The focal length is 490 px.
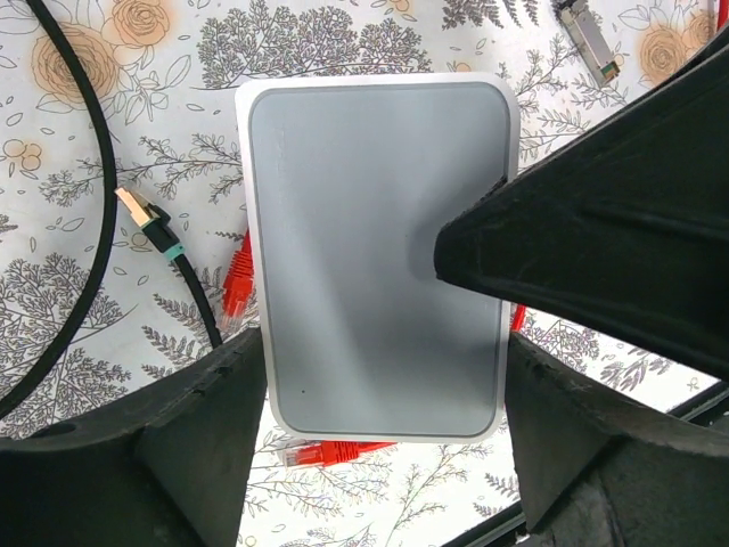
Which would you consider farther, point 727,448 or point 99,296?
point 99,296

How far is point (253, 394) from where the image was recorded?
13.2 centimetres

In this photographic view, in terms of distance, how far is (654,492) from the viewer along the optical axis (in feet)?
0.199

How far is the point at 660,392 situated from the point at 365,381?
0.293 metres

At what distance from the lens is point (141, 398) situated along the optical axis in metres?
0.093

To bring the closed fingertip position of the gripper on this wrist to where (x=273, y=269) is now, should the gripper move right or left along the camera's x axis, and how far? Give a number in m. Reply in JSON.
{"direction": "left", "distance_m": 0.030}

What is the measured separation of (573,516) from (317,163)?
9.5cm

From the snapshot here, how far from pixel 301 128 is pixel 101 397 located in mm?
212

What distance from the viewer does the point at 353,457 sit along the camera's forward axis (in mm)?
285

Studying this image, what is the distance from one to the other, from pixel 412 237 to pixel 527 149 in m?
0.219

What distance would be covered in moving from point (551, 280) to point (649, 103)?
0.040 meters

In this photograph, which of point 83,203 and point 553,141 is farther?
point 553,141

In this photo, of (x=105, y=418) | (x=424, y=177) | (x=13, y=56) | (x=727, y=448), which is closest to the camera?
(x=727, y=448)

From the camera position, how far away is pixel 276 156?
0.123 m

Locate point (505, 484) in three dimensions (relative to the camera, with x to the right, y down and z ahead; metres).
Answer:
(0.092, 0.137, 0.312)

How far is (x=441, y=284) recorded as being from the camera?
0.128 metres

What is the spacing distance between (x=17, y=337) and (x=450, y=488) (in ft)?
0.839

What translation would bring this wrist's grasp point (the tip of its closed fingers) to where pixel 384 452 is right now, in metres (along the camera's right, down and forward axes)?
(0.007, 0.088, 0.145)

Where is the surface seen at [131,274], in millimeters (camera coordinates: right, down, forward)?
(-123, 0, 264)

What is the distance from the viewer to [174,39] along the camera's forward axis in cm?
26.6

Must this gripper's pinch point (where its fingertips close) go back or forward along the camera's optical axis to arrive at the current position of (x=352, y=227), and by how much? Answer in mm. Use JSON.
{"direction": "back", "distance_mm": 23}

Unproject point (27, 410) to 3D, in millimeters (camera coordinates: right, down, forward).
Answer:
(-171, 70, 255)

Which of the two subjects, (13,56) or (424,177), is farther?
(13,56)

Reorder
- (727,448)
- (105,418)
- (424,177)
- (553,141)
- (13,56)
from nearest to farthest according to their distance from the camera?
(727,448) → (105,418) → (424,177) → (13,56) → (553,141)

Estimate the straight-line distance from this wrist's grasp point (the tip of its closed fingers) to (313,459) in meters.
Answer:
0.157

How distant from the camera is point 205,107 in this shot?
27.0cm

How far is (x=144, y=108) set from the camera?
0.864ft
